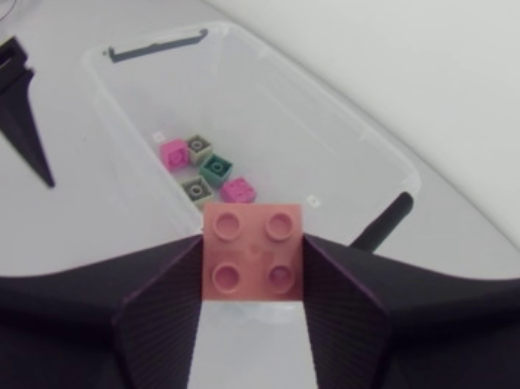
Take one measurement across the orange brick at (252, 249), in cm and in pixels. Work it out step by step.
Real size ~ 3.0 cm
Edge pixels: (251, 299), (253, 203)
Apparent size = sqrt((253 - 251)**2 + (299 - 203)**2) = 96 px
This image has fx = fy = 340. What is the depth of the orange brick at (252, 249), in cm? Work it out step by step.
Distance from the camera = focal length * real size / apparent size = 340 * 3.0 / 96 = 10.6 cm
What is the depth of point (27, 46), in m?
0.539
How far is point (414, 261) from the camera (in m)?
0.416
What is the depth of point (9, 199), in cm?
32.8
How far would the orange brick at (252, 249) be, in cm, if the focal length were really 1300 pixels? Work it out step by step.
Distance from the camera = focal length * real size / apparent size = 1300 * 3.0 / 96 = 40.6 cm
